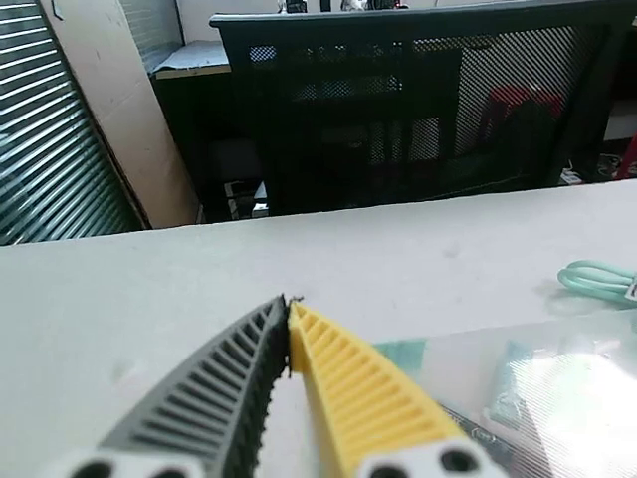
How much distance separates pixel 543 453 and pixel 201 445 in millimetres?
222

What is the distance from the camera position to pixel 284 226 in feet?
1.69

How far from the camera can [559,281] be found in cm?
36.5

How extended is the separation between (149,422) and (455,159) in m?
0.61

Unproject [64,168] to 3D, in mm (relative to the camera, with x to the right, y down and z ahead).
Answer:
(-534, -147, 951)

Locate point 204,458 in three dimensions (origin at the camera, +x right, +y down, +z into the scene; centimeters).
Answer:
(-2.0, 3.8, 7.9)

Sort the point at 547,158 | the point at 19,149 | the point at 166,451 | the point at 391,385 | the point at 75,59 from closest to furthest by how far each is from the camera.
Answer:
the point at 166,451, the point at 391,385, the point at 547,158, the point at 19,149, the point at 75,59

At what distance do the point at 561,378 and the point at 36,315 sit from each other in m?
0.44

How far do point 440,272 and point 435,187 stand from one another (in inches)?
11.36

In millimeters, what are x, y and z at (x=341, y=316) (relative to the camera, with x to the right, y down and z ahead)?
(19, 62, 362)

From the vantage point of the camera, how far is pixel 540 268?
1.271 feet

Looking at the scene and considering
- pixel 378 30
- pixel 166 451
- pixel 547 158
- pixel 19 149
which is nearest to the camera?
pixel 166 451

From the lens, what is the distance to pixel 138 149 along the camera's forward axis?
49.44 inches

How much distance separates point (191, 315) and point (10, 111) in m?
0.69

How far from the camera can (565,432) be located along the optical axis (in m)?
0.25

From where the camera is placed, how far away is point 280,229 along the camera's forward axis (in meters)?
0.51

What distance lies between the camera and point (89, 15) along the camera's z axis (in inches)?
42.14

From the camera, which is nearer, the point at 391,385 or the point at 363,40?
the point at 391,385

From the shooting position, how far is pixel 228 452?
8.1 cm

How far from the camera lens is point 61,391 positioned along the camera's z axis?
1.076 feet

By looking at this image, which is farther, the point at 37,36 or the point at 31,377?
the point at 37,36

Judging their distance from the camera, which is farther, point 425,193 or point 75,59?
point 75,59

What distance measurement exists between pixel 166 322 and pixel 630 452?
333mm
